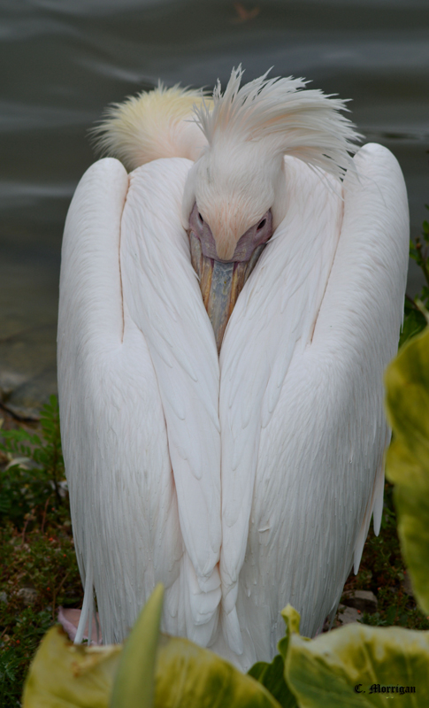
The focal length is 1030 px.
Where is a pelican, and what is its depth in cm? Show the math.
Pixel: (226, 359)
Endpoints: (209, 642), (240, 67)
Span in the image = sqrt((240 - 209)^2 + (642 - 67)^2) = 576 px
Actual span: about 62.0 cm
Distance from the camera = focal length * actual span / span in the image = 1030 * 62.0 / 576 = 110.9 cm
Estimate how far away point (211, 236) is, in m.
1.196
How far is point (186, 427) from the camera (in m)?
1.023
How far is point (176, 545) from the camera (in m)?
0.999
